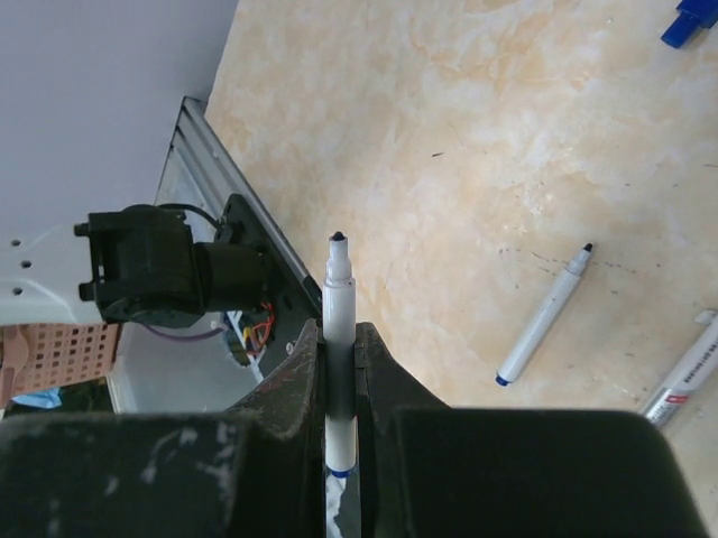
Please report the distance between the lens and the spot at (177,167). Estimated at 0.595 m.
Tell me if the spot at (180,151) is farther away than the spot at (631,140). yes
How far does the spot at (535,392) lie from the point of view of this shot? I'd estimate 0.229 m.
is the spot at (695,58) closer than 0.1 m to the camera no
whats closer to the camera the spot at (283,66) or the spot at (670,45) The spot at (670,45) is in front.
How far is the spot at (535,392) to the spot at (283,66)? About 0.352 m, straight-line.
